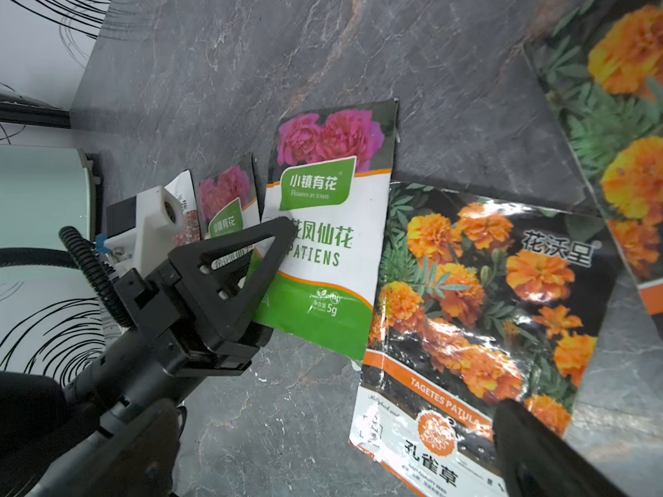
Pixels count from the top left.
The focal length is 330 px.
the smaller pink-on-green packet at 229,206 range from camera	0.314m
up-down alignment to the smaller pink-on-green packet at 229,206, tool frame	0.035m down
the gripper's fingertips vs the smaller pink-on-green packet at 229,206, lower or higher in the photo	lower
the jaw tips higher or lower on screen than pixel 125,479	higher
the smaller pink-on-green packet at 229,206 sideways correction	0.106m to the left
